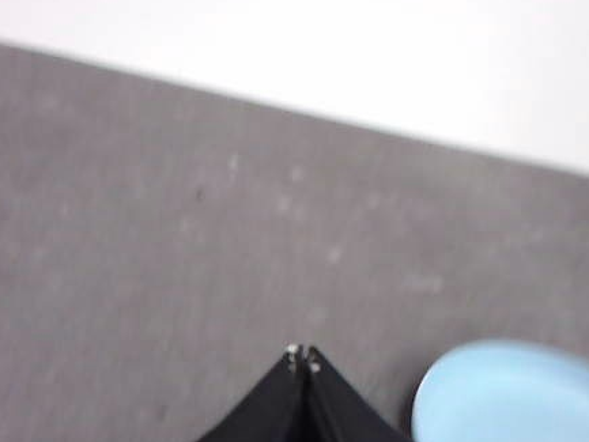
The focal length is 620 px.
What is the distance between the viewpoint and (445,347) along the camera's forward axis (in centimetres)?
43.4

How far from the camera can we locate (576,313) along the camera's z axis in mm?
527

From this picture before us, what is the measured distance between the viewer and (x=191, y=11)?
2.373 ft

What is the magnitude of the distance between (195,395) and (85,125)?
0.354 m

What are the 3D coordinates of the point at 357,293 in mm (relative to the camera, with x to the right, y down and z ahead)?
(48, 55, 468)

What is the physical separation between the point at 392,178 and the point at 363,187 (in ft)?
0.175

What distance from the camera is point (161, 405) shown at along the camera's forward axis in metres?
0.324

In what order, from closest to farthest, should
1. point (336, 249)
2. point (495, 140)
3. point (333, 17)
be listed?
point (336, 249)
point (333, 17)
point (495, 140)

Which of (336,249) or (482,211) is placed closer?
(336,249)

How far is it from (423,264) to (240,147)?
23.6 centimetres

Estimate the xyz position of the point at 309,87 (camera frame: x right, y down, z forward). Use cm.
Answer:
(1.9, -16.6, 77.7)

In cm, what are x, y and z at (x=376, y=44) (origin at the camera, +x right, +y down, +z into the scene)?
(9.9, -21.4, 75.5)

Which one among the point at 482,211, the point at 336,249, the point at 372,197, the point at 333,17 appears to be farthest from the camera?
the point at 333,17

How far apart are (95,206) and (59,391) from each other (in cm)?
19.4

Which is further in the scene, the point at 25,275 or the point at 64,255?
the point at 64,255

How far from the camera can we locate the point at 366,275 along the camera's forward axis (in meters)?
0.494

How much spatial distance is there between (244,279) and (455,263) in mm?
210

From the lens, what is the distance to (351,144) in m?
0.744

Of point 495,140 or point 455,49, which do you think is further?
point 495,140

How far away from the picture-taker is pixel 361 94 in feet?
2.581

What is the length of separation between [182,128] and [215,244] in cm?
22.1

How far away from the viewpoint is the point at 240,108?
2.473 feet

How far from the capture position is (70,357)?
1.110 ft
